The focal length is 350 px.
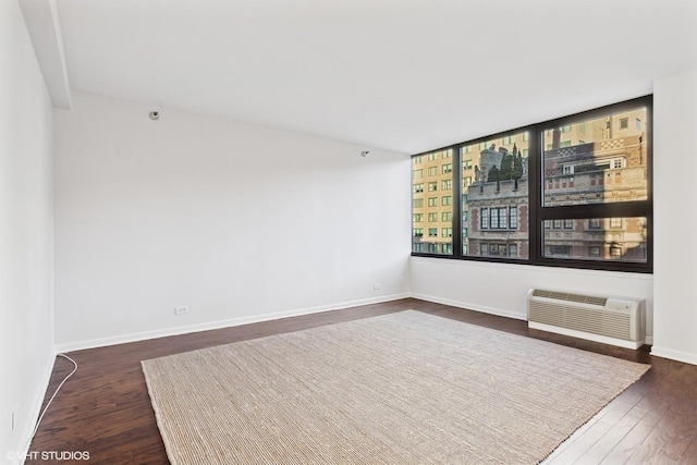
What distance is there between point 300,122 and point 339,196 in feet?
4.38

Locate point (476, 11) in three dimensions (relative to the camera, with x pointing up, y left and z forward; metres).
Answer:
(1.39, -0.81, 2.24)

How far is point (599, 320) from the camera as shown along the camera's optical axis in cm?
370

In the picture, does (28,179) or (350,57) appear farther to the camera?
(350,57)

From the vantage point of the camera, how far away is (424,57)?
9.30ft

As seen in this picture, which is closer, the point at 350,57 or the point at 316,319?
the point at 350,57

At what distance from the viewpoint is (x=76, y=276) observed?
139 inches

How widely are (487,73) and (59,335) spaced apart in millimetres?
4722

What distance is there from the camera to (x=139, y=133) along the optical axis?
152 inches

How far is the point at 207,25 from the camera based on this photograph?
241 cm

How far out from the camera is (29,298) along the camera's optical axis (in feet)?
7.52

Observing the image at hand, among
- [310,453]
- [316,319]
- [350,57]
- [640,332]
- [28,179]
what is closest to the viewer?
[310,453]

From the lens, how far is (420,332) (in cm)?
404

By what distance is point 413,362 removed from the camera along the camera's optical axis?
3145mm

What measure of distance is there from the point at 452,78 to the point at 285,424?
309 centimetres

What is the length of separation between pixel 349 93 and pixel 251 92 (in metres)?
0.98

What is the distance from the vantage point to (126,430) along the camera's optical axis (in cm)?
212

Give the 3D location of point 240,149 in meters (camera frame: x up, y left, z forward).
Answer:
(1.05, 1.38, 4.51)

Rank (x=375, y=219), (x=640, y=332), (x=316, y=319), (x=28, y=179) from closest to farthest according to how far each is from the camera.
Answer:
(x=28, y=179) < (x=640, y=332) < (x=316, y=319) < (x=375, y=219)

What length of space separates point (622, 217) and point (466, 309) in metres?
2.26

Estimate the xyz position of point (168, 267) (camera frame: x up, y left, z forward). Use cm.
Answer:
(-40, 204, 402)

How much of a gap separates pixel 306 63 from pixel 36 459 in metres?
3.10

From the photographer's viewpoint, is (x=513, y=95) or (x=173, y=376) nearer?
(x=173, y=376)
